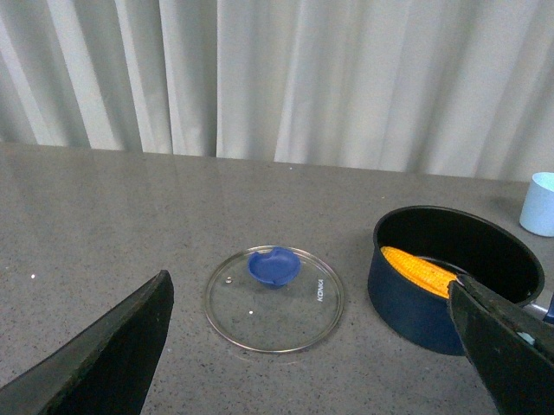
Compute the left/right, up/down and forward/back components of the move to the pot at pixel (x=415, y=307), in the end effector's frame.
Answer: 13.1 cm to the right, 18.4 cm down and 17.2 cm forward
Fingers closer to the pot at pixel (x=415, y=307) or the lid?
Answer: pot
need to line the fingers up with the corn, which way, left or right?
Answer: right
